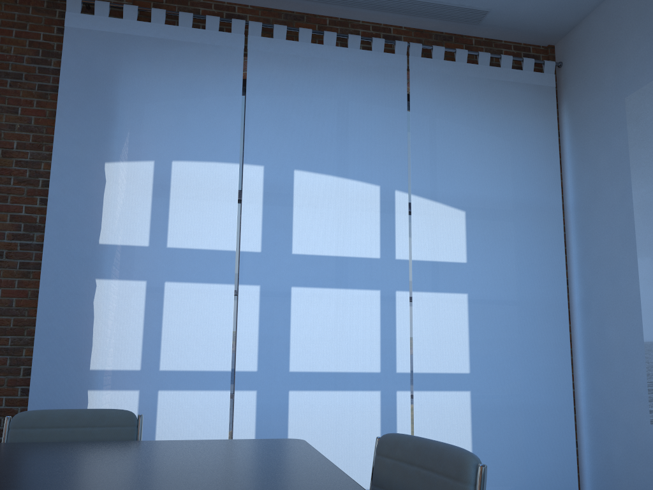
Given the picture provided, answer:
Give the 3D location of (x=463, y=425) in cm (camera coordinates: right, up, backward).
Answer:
(104, -121, -431)

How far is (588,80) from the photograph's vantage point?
4638 mm

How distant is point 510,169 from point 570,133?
65 centimetres

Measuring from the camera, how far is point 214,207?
4.18m

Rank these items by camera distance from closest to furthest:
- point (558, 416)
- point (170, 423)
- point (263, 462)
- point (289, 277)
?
point (263, 462), point (170, 423), point (289, 277), point (558, 416)

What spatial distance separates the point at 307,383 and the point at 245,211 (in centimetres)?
135

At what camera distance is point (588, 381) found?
4.47 metres

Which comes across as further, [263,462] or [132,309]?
[132,309]

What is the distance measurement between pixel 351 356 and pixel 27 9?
139 inches

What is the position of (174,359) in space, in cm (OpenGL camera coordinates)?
(-106, -64, -395)

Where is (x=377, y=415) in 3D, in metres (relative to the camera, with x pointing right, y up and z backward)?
(0.38, -1.09, -4.18)

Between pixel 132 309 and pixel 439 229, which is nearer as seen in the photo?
pixel 132 309

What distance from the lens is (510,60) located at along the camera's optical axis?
16.1 feet

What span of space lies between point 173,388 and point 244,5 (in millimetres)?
3069

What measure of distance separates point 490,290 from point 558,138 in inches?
62.3

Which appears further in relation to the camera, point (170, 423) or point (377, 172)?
point (377, 172)

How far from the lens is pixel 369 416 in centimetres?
417

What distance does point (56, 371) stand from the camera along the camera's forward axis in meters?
3.78

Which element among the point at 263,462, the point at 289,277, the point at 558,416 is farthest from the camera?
the point at 558,416

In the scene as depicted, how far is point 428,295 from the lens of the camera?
14.5 feet

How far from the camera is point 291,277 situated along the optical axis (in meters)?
4.21

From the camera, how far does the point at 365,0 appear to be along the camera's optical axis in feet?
14.8

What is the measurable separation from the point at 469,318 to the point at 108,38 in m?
3.47
